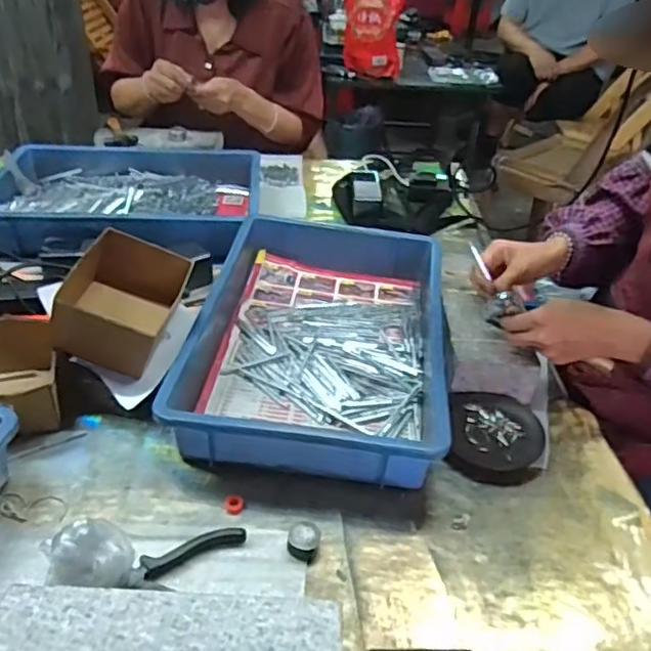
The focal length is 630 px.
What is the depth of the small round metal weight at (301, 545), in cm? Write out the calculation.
Edges: (306, 521), (306, 563)
True size ≈ 3.9 cm
Size in the image = 563 − 521 = 42 px
Depth = focal length × true size ÷ size in the image = 630 × 3.9 ÷ 42 = 58.5 cm
